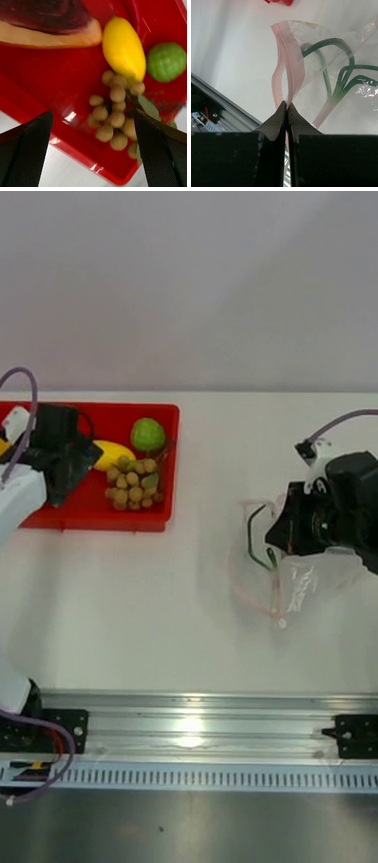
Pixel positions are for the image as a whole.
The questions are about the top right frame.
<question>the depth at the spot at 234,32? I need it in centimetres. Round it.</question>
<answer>48 centimetres</answer>
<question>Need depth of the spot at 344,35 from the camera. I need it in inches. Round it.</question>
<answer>13 inches</answer>
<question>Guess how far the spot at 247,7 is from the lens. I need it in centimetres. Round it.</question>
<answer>45 centimetres</answer>
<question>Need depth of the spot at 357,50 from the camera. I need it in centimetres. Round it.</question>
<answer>34 centimetres</answer>
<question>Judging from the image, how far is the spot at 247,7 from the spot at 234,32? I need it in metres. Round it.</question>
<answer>0.08 metres</answer>
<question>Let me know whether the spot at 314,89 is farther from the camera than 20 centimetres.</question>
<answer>yes</answer>
